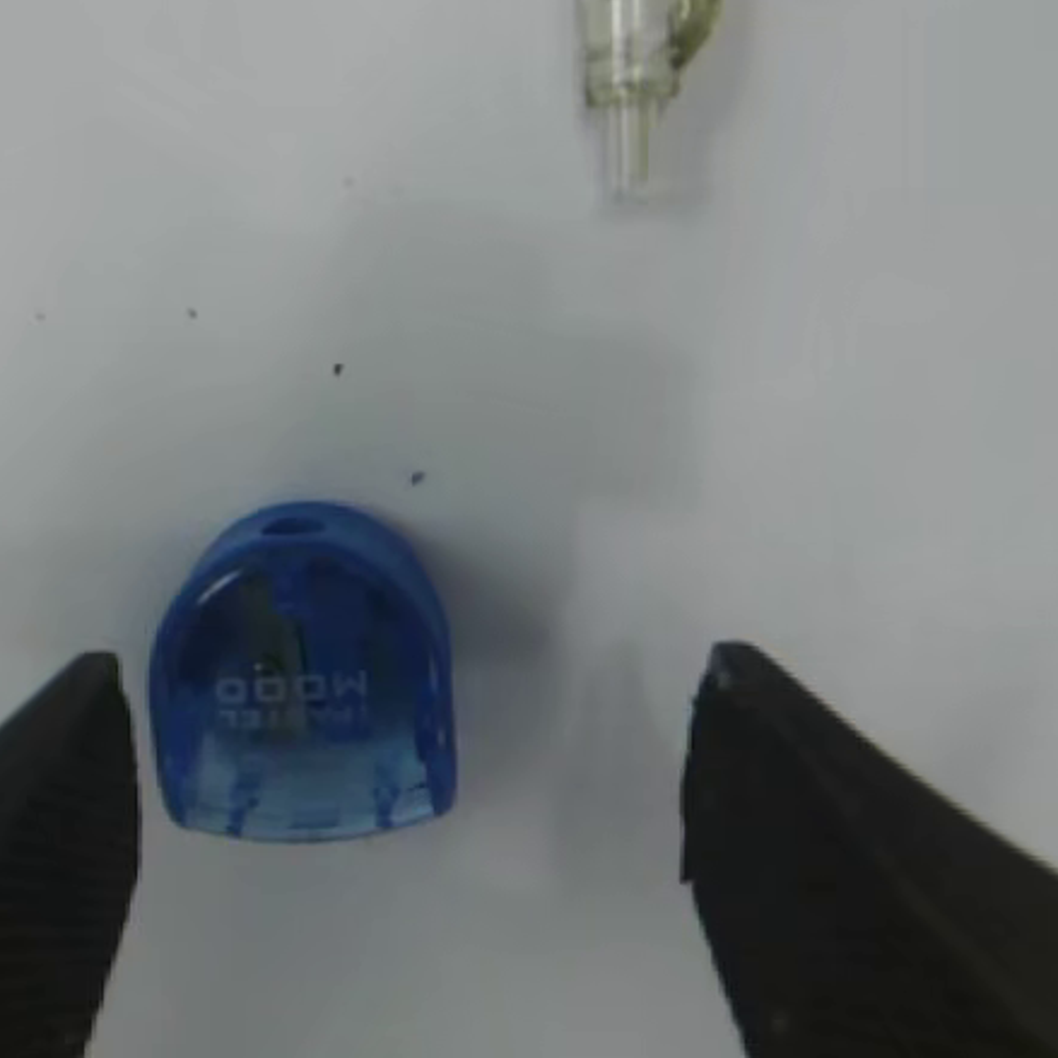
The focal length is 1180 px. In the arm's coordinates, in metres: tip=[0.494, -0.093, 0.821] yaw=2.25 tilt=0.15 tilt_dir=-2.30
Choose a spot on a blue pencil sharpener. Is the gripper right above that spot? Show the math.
Blue pencil sharpener: pixel (309, 683)
Going straight down, the gripper lands at: (407, 607)
Gap right in the image ~ -0.012 m
Gap up in the image ~ -0.008 m
Image right, in the arm's axes = (cos(yaw), sin(yaw)) = (cos(2.25), sin(2.25)) = (-0.628, 0.778)
Image up, in the arm's axes = (-sin(yaw), cos(yaw)) = (-0.778, -0.628)
Move = gap right * image right + gap up * image up = -0.012 * (-0.628, 0.778) + (-0.008) * (-0.778, -0.628) = (0.014, -0.004) m
New position = tip + move = (0.494, -0.093) + (0.014, -0.004) = (0.508, -0.097) m
Distance to move = sqrt(0.014**2 + (-0.004)**2) = 0.015 m
Lined up (within 0.02 m)? 0.015 < 0.02, so yes
